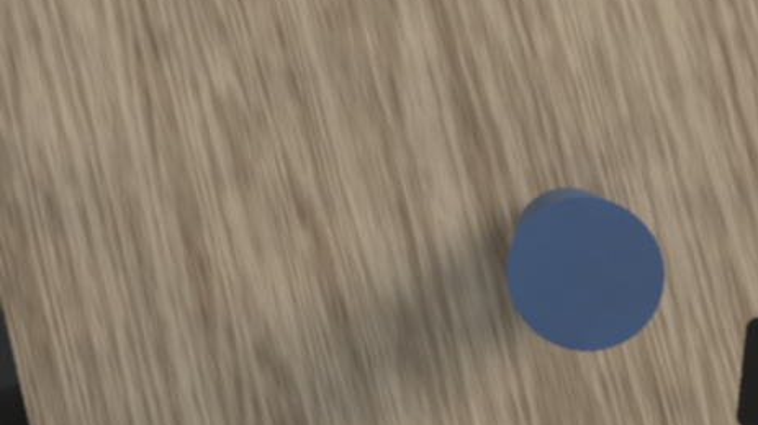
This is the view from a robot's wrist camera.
Given the gripper's current pointing direction, how far ahead of the fingertips is the cylinder at 583,270? Use millimetres. Leave out the unit.
Answer:
89
Measure how far pixel 162,205 is from the gripper's fingertips. Use millimetres. Leave out the unit.
Answer:
225
Exercise: find the lateral displacement from the fingertips to the cylinder at 583,270. Use millimetres. Leave out the unit. Use signs: + is left.
Answer:
-51
Looking at the image, is pixel 735,306 situated on the gripper's left or right?
Answer:
right
If the end effector travels 90 mm straight along where it's pointed, does it stop short of pixel 735,306? Yes or no?
Answer:
yes
